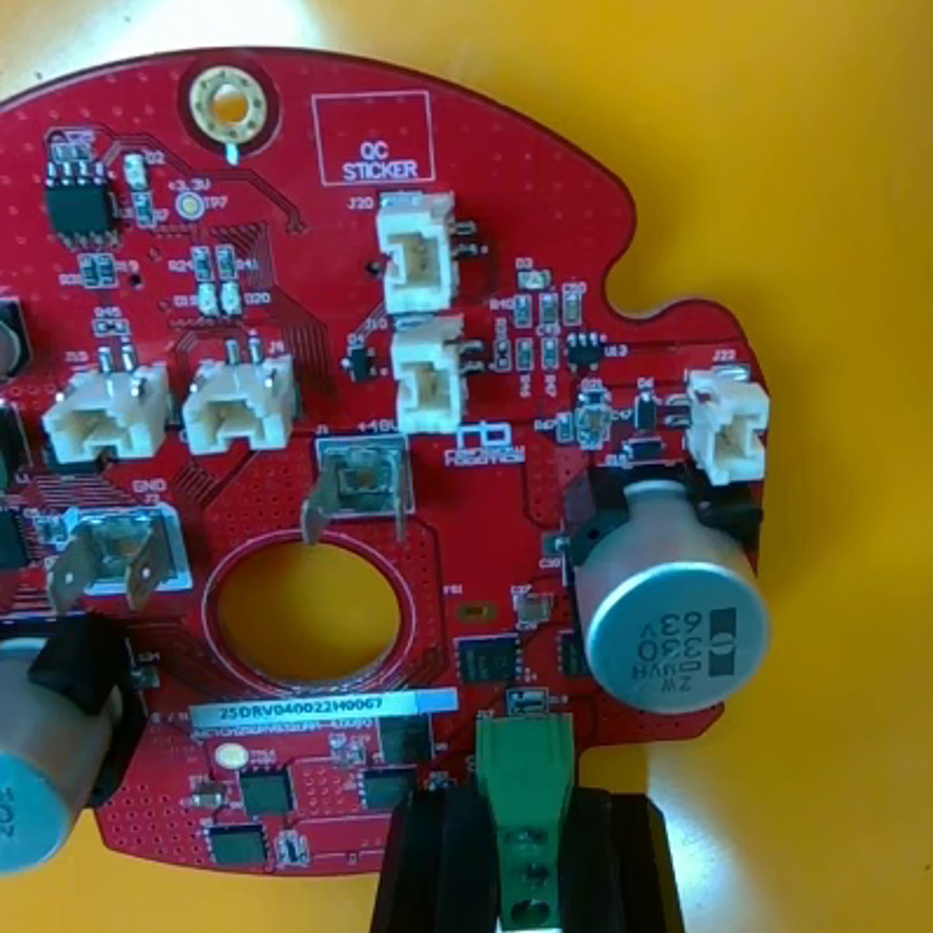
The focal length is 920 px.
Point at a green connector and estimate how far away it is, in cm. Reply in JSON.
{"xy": [523, 744], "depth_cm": 9.4}
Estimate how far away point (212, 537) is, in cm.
8.8
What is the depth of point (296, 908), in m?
0.113
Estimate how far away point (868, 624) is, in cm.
10.0
